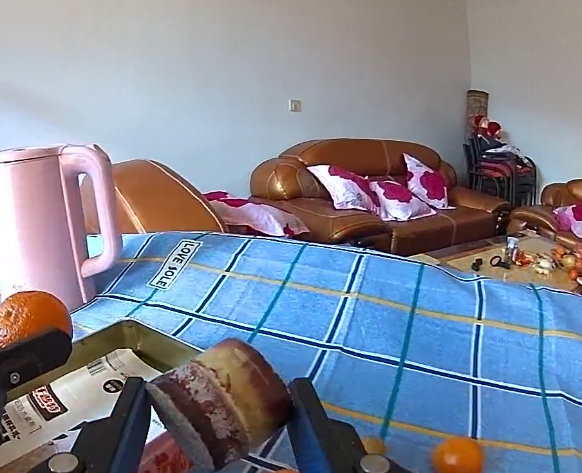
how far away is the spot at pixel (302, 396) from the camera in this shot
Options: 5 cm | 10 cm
10 cm
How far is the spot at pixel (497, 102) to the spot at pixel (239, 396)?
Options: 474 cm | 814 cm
474 cm
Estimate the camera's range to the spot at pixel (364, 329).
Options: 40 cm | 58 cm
40 cm
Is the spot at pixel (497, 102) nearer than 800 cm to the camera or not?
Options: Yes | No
Yes
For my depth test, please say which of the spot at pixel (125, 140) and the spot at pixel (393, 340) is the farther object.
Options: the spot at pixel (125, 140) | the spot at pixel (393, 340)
the spot at pixel (125, 140)
